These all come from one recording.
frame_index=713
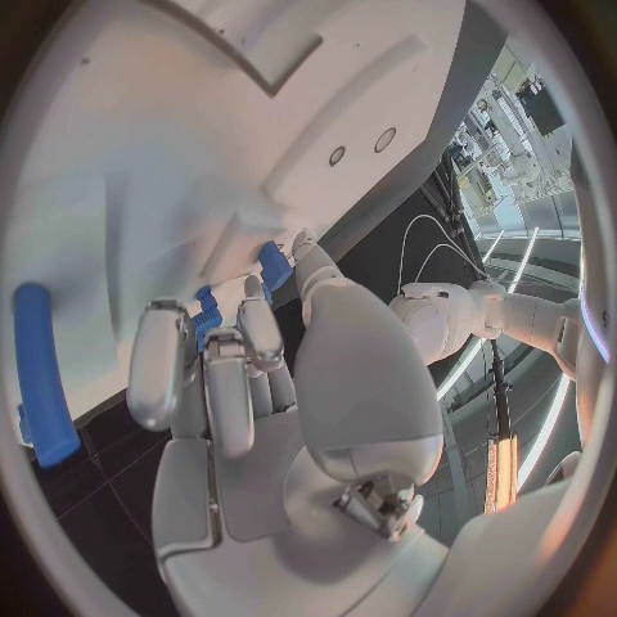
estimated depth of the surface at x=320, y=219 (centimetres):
16.9
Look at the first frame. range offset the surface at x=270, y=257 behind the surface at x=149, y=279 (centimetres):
5.9
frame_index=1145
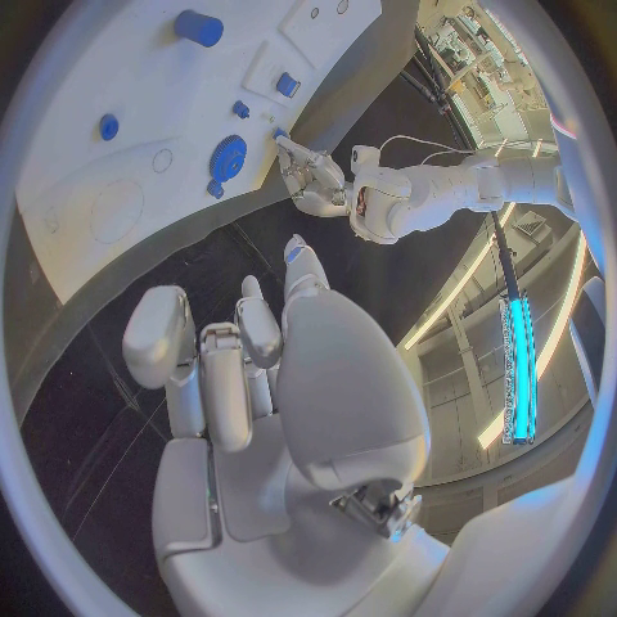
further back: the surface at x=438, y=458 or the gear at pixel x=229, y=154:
surface at x=438, y=458
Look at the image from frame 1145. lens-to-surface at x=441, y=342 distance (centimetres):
232.0
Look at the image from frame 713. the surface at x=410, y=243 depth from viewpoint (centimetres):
59.9
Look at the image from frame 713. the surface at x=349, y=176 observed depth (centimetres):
12.6
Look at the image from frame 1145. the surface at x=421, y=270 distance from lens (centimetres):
100.7
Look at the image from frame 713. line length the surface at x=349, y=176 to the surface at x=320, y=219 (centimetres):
5.0
